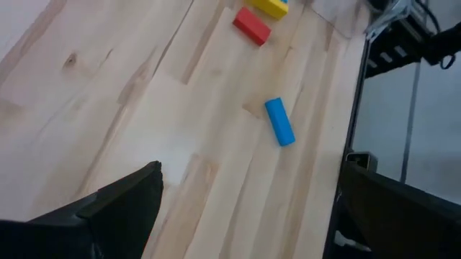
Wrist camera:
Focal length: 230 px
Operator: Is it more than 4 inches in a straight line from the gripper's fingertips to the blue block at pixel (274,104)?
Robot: Yes.
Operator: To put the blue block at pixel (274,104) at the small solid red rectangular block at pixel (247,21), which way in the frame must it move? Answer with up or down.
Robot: Up.
